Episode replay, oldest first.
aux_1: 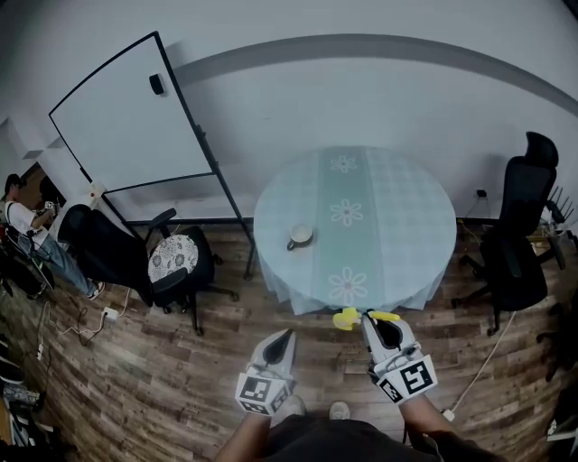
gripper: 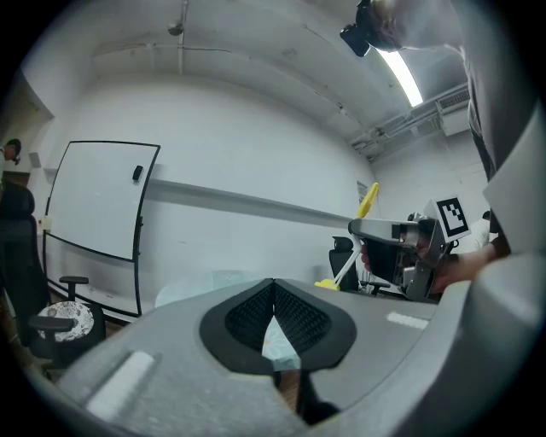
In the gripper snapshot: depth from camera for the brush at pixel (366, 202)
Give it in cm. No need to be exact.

19

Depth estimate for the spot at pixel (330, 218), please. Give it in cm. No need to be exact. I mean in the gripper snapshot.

210

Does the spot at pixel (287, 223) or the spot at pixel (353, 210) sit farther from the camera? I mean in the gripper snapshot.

spot at pixel (353, 210)

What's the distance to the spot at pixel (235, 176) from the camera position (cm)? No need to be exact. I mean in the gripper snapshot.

130

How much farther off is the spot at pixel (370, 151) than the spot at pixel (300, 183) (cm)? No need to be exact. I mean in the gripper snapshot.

97

